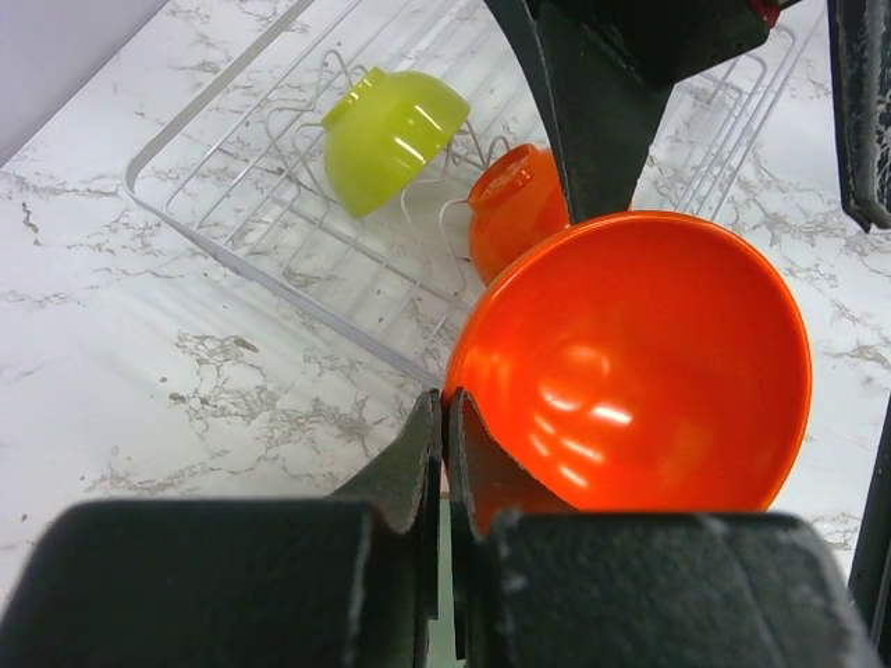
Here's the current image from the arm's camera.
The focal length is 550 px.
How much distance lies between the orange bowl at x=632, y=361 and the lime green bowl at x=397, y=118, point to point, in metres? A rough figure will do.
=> about 0.23 m
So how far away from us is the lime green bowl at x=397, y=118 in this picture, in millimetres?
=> about 334 mm
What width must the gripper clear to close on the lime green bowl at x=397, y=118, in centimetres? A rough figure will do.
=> about 10 cm
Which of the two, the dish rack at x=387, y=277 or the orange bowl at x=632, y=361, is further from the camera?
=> the dish rack
